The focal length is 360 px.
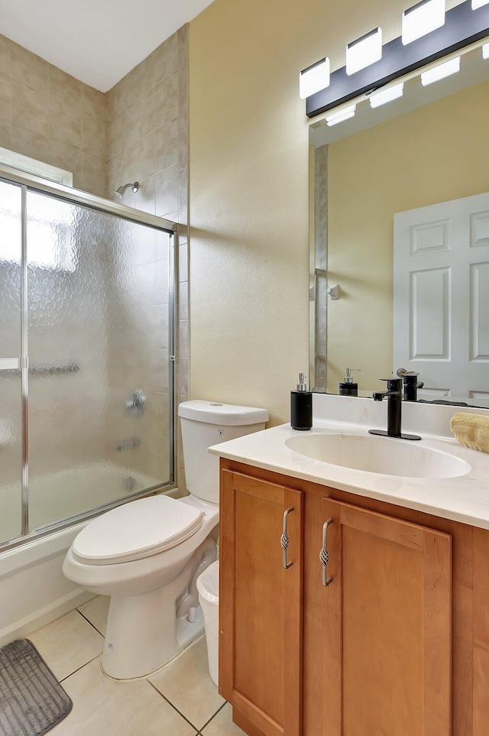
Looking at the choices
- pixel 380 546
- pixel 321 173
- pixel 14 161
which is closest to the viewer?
pixel 380 546

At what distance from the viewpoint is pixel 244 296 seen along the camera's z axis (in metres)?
1.59

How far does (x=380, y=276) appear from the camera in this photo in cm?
121

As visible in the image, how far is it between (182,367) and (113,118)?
65.6 inches

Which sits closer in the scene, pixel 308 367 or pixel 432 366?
pixel 432 366

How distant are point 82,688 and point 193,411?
954 mm

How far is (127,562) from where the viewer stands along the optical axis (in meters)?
1.10

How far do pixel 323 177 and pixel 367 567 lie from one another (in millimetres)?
1261

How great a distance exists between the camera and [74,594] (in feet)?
4.98

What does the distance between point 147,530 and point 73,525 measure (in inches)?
20.9

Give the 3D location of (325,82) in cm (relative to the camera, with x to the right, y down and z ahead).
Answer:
(28, -100, 128)

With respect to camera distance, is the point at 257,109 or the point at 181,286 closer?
the point at 257,109

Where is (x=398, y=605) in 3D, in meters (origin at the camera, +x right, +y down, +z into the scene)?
(0.28, 0.43, 0.66)

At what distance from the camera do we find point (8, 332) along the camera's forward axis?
4.59 feet

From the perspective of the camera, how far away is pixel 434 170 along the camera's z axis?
3.58 ft

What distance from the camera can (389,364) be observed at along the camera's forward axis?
1.19m

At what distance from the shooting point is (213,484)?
1508 mm

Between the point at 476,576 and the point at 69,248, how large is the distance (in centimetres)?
170

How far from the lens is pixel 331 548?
76cm

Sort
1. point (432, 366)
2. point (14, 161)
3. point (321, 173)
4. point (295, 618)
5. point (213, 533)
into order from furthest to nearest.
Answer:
point (14, 161), point (213, 533), point (321, 173), point (432, 366), point (295, 618)

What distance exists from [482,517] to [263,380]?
1.03m

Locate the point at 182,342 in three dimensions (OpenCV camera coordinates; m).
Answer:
(-0.32, -0.13, 1.88)
